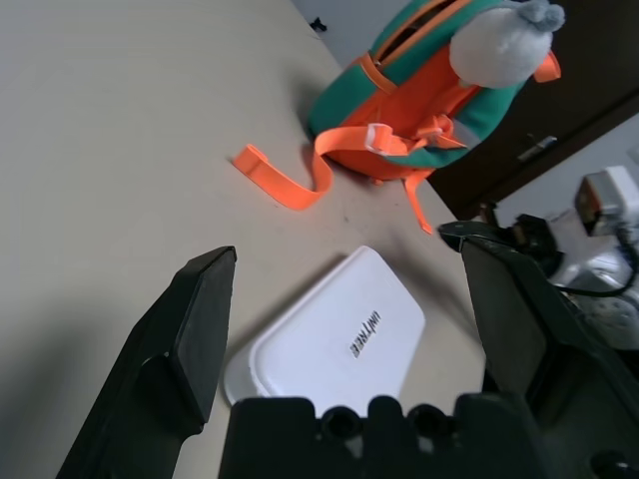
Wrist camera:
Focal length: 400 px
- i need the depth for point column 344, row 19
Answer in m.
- 2.344 m
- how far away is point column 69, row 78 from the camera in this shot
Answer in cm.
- 23.2 cm
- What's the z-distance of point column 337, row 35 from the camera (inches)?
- 94.0 in
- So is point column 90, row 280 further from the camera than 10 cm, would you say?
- Yes
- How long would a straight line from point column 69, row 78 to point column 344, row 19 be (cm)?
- 246.0 cm
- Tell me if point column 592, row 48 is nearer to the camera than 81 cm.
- No
